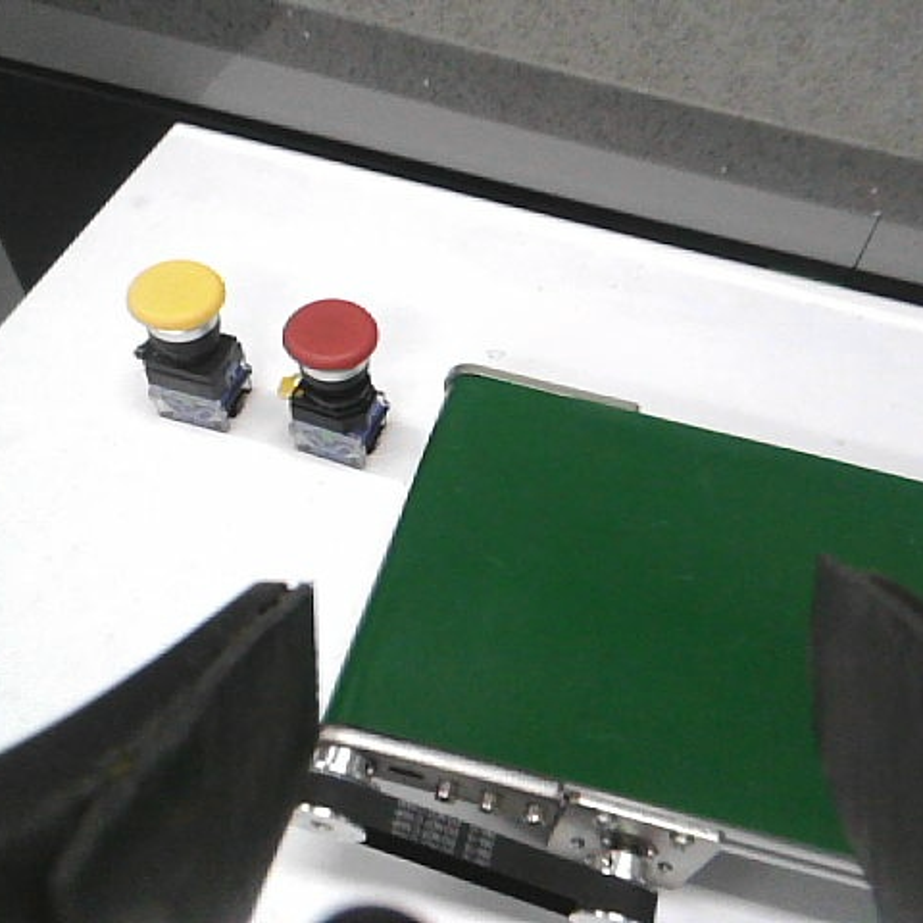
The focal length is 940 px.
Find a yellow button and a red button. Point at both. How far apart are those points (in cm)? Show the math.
Yellow button: at (177, 293), depth ≈ 39.1 cm
Red button: at (331, 335), depth ≈ 38.8 cm
Gap across the image ≈ 6.6 cm
Depth gap = 39.1 - 38.8 = 0.3 cm
Distance = √(gap across the image² + depth gap²) = √(6.6² + 0.3²) = 6.6 cm
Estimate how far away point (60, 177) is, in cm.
65.4
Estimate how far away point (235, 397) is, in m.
0.442
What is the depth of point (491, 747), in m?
0.298
